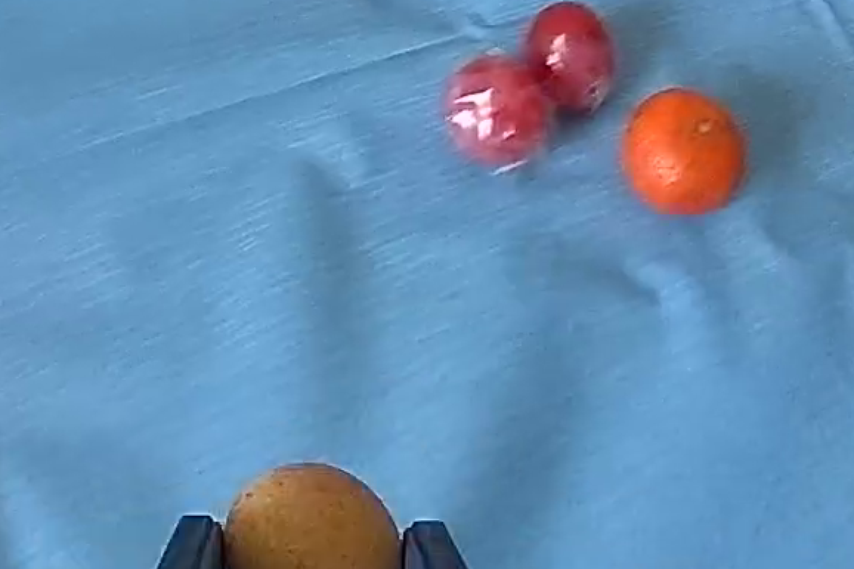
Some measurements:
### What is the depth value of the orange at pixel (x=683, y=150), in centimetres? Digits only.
29.9

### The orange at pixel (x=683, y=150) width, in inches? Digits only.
1.5

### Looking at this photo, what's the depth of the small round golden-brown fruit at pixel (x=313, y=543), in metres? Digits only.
0.138

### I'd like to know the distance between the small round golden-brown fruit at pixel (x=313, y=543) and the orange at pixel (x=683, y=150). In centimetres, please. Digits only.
20.4

